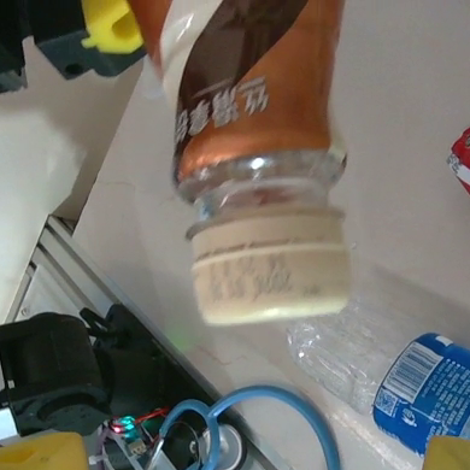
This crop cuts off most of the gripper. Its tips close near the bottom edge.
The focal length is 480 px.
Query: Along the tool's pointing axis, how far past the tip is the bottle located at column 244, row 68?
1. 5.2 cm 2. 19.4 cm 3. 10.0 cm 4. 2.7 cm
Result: 4
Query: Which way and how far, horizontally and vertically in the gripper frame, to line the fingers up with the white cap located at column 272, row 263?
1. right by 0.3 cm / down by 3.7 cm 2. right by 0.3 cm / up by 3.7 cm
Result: 2
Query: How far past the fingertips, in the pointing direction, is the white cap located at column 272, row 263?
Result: 1.1 cm
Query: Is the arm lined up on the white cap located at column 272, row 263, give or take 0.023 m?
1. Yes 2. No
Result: 2
